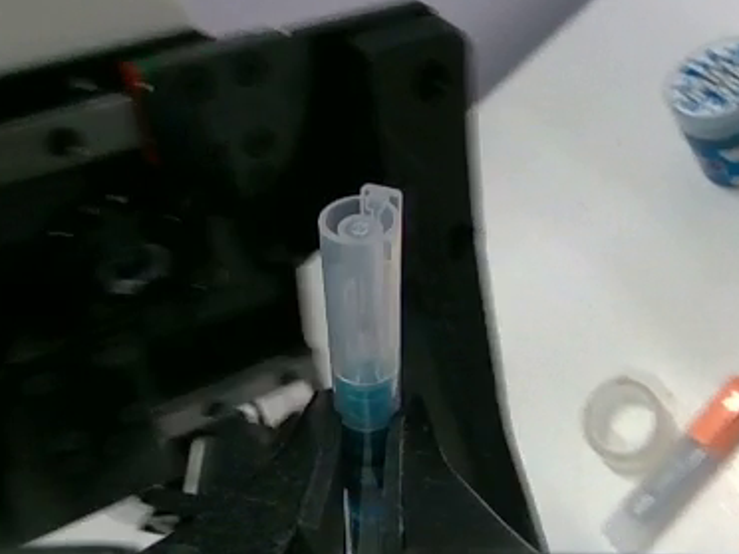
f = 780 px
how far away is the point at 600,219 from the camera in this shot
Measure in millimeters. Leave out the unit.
553

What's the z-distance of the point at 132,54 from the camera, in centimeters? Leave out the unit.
14.3

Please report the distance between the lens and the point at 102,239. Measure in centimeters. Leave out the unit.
15.1

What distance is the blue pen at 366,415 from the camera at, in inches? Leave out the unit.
4.9

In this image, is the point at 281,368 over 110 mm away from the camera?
yep

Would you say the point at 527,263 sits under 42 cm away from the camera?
nope

